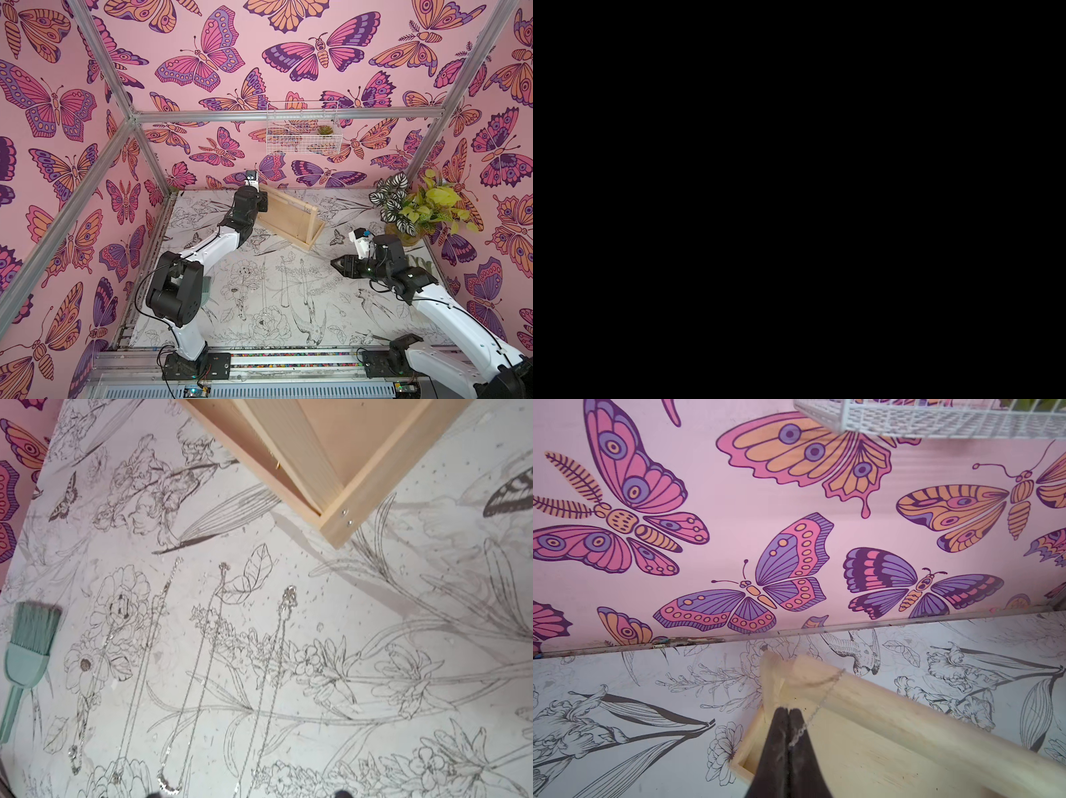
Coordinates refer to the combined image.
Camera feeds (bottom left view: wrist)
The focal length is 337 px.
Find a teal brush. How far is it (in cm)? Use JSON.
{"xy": [29, 649], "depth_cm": 49.0}
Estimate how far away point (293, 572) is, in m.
0.29
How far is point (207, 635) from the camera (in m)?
0.32
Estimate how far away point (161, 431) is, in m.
0.44
